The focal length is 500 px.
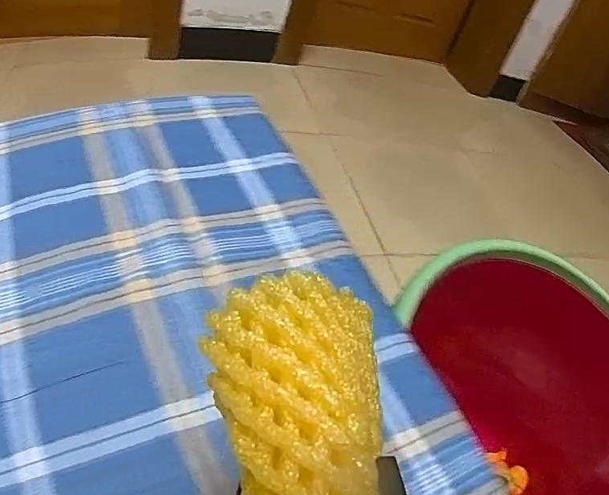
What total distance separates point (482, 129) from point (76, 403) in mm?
1877

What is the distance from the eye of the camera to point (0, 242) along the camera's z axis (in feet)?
0.759

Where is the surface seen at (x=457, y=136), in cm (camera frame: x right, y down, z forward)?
(53.3, -41.0, 168.4)

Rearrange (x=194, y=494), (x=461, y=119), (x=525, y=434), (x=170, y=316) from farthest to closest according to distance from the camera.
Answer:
(x=461, y=119)
(x=525, y=434)
(x=170, y=316)
(x=194, y=494)

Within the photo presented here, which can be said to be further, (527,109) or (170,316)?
(527,109)

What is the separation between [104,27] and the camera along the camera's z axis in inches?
65.28

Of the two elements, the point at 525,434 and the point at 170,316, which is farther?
the point at 525,434

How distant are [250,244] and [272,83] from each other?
147.1 cm

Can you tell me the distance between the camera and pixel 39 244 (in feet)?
0.773

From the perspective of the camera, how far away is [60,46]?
1.580 metres

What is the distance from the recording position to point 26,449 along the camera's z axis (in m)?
0.162

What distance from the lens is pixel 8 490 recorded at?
0.148 meters

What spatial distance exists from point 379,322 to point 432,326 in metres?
0.147

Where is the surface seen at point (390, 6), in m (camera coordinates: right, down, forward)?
(0.345, -1.048, 1.924)

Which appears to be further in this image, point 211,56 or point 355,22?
point 355,22

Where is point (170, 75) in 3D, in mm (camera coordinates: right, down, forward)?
(-440, -582, 1538)

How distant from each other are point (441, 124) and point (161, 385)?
1.707 meters

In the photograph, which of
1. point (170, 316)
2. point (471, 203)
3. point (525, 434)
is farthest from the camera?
point (471, 203)

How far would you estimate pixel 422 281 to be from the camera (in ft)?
1.018

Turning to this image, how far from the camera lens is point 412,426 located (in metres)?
0.207

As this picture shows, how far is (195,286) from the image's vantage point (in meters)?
0.238

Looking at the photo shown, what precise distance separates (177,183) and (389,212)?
3.328 ft

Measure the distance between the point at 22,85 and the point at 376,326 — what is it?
157.8 cm
